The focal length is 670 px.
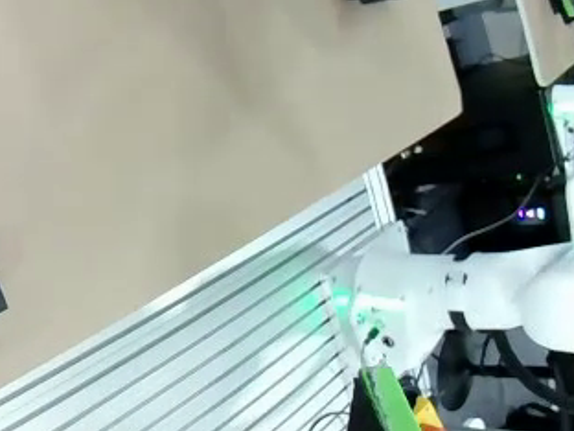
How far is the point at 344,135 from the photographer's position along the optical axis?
0.823 metres

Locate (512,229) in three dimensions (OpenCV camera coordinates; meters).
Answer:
(1.001, 0.063, 2.850)

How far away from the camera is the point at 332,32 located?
2.697ft

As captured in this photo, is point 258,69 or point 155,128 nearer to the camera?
point 155,128

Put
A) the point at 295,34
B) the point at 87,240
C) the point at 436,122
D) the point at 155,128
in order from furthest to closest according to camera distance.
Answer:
the point at 436,122 > the point at 295,34 > the point at 155,128 > the point at 87,240

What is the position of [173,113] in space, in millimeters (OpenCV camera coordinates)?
(-105, -96, 617)

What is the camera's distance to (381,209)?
1144 mm

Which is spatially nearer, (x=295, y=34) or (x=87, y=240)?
(x=87, y=240)

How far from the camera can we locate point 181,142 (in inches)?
24.42

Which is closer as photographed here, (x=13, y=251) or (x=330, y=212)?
(x=13, y=251)

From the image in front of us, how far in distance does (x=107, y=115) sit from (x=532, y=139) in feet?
5.400

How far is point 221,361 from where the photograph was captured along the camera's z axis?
84.5 centimetres

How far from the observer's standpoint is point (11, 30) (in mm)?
491

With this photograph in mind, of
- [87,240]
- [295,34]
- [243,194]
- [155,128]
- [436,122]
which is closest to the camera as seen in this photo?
[87,240]

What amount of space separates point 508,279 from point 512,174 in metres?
1.177

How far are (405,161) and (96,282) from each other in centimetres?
180.2

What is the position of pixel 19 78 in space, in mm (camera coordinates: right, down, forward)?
(-212, -111, 495)

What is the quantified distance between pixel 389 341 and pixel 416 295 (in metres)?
0.100

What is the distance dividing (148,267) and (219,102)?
7.42 inches

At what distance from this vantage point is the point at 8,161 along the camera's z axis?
484 mm

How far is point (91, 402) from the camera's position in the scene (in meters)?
0.694

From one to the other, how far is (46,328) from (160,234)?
142 millimetres

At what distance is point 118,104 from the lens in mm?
569
